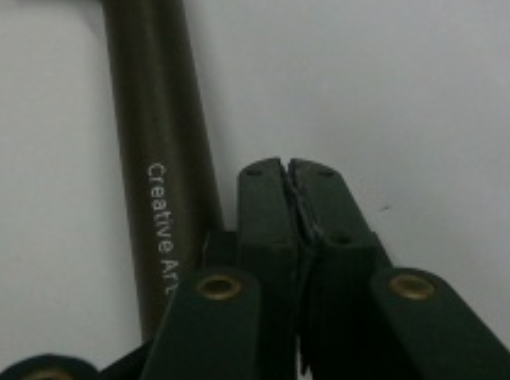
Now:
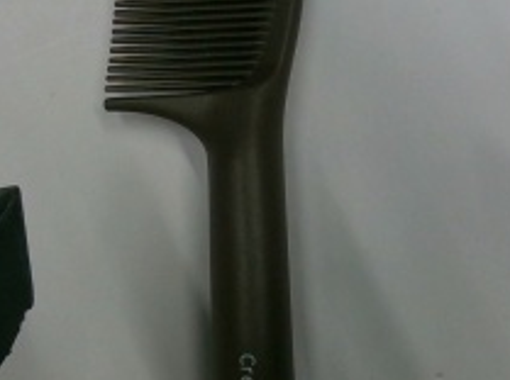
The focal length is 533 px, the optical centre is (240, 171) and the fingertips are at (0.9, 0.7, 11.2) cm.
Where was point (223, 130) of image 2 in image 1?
out of view
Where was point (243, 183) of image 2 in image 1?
[136, 5]
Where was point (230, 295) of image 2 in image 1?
[134, 114]
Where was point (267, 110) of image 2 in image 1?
out of view
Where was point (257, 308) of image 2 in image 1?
[161, 116]
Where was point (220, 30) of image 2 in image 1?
out of view
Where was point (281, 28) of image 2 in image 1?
out of view
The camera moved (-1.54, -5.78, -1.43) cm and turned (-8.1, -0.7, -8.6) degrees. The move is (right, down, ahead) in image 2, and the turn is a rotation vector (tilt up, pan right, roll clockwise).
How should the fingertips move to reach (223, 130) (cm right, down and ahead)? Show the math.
Match in image 1: out of view, so can't triangulate
Depth ≈ 13.0 cm
Right of the camera = (x - centre x) × depth / focal length = (223 - 240) × 13.0 / 533 = -0.4 cm
Down from the camera = (y - centre y) × depth / focal length = (130 - 171) × 13.0 / 533 = -1.0 cm
Offset = (right, down, depth) - fingertips = (-0.4, -1.0, 13.0) - (0.9, 0.7, 11.2) = (-1.3, -1.7, 1.8) cm
Would the fingertips close on that exact spot? no
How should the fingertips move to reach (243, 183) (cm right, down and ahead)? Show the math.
Match in image 1: (136, 5)
Lens distortion: small
Corrected for the turn = (136, 5) rotated by (8.1, 0.7, 8.6) degrees = (170, -96)
Shift in y = -96 - 183 = -279 px
Pixels from centre = -96 - 171 = -267 px
Depth = (focal length × move down - pixels from centre × move ahead) / shift = (533 × (-5.78) - (-267) × (-1.43)) / (-279) = (-3080.74 - 381.81) / (-279) = -3462.55 / (-279) = 12.4 cm
Right of the camera = (x - centre x) × depth / focal length = (243 - 240) × 12.4 / 533 = 0.1 cm
Down from the camera = (y - centre y) × depth / focal length = (183 - 171) × 12.4 / 533 = 0.3 cm
Offset = (right, down, depth) - fingertips = (0.1, 0.3, 12.4) - (0.9, 0.7, 11.2) = (-0.8, -0.4, 1.2) cm
Would the fingertips close on that exact spot? maybe
